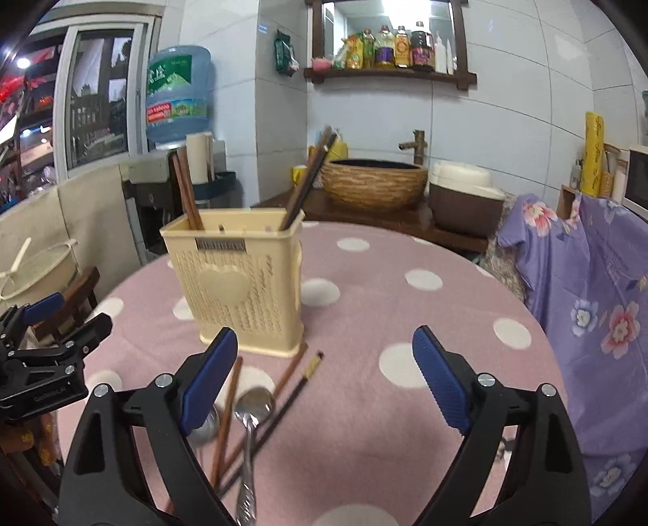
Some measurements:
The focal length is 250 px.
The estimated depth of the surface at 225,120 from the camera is 80.4 centimeters.
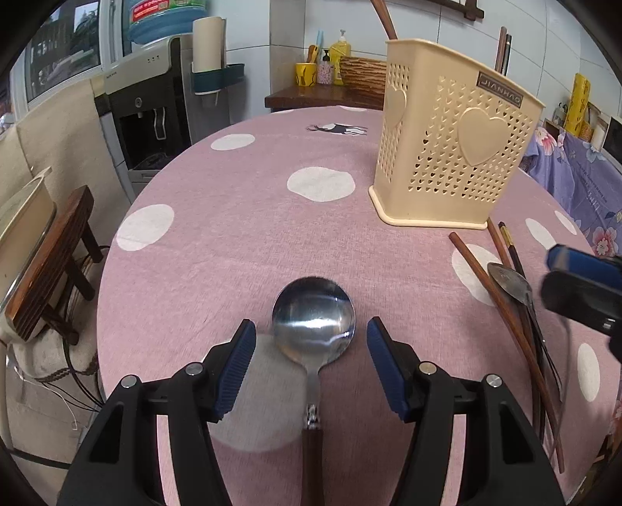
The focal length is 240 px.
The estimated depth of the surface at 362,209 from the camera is 21.4 centimeters.
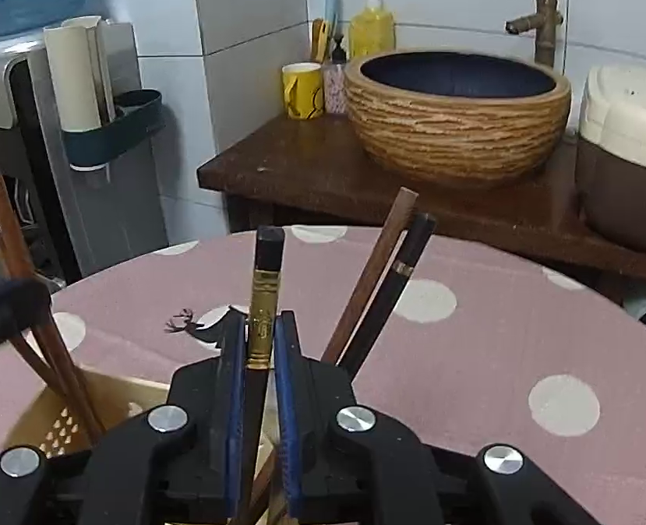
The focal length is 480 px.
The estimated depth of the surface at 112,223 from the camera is 85.4 centimeters.
